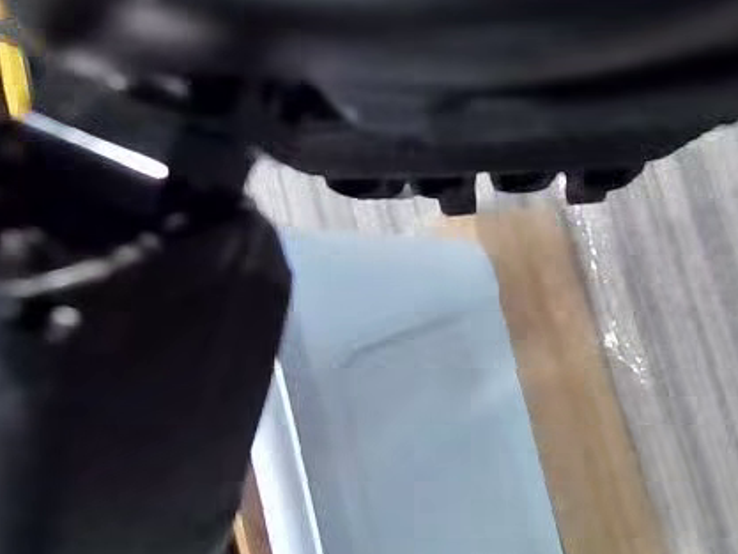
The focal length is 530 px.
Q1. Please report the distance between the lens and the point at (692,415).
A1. 66.3 cm

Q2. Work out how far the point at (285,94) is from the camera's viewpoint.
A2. 5.8 cm

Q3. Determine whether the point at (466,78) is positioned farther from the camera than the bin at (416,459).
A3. no

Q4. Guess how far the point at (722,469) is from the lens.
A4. 64.3 cm

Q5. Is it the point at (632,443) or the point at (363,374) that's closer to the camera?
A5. the point at (363,374)

